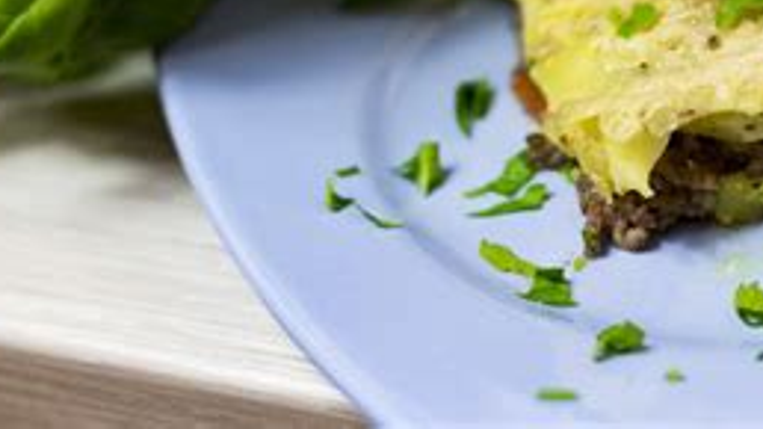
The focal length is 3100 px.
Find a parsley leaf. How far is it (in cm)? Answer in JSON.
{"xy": [539, 276], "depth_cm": 55.3}
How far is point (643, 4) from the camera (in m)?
0.585
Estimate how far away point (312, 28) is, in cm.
64.7
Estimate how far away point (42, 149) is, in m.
0.633
